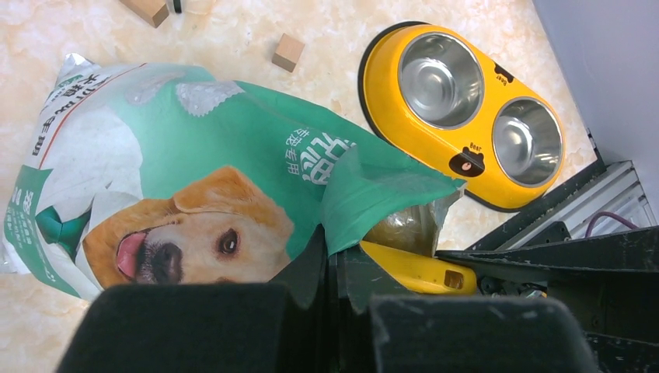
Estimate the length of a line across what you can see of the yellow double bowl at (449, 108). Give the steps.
True size ≈ 35.0 cm
Edge pixels: (367, 51), (557, 175)
Size in pixels = √((557 - 367)² + (175 - 51)²) = 227 px
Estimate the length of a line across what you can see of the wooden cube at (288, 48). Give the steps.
True size ≈ 4.0 cm
Edge pixels: (280, 67), (294, 38)
Size in pixels = √((294 - 280)² + (67 - 38)²) = 32 px
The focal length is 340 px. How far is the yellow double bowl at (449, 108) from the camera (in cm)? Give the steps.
Depth = focal length × true size / size in pixels = 340 × 35.0 / 227 = 52.4 cm
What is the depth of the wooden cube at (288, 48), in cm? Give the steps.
Depth = focal length × true size / size in pixels = 340 × 4.0 / 32 = 42.5 cm
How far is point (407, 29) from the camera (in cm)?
47.2
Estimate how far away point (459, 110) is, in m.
0.498
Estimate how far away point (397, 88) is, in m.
0.447
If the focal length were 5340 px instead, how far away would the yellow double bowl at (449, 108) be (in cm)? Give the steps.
Depth = focal length × true size / size in pixels = 5340 × 35.0 / 227 = 823.3 cm
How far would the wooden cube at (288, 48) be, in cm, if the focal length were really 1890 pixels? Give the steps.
Depth = focal length × true size / size in pixels = 1890 × 4.0 / 32 = 236.2 cm
